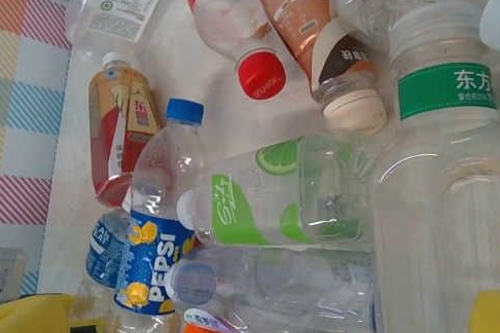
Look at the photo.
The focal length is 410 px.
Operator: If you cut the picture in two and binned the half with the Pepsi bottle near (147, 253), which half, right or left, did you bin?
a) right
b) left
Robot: b
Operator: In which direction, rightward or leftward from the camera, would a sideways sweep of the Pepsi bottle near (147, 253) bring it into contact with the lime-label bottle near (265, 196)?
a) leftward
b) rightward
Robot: b
